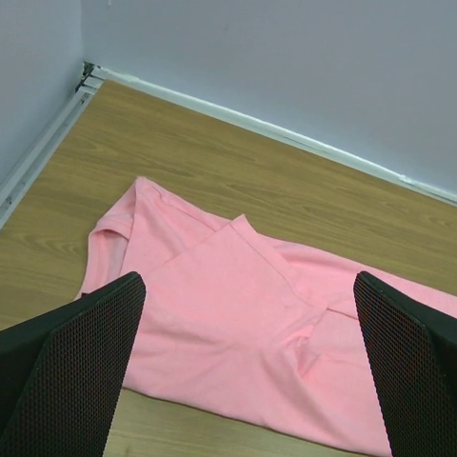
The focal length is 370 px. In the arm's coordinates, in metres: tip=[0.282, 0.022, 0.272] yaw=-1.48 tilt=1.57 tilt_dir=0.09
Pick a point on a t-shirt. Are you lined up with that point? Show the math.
T-shirt: at (250, 333)
Where the gripper would land if lowered straight down: (159, 420)
Gap right in the image ≈ 0.085 m
Gap up in the image ≈ 0.097 m
Image right, in the arm's axes = (cos(yaw), sin(yaw)) = (cos(-1.48), sin(-1.48)) = (0.091, -0.996)
Image up, in the arm's axes = (-sin(yaw), cos(yaw)) = (0.996, 0.091)
Move = gap right · image right + gap up · image up = 0.085 · (0.091, -0.996) + 0.097 · (0.996, 0.091) = (0.104, -0.076) m
Goal = tip + move = (0.282, 0.022) + (0.104, -0.076) = (0.386, -0.054) m
Distance to move = √(0.104² + (-0.076)²) = 0.129 m
Lined up (within 0.02 m)? 0.129 ≥ 0.02, so no
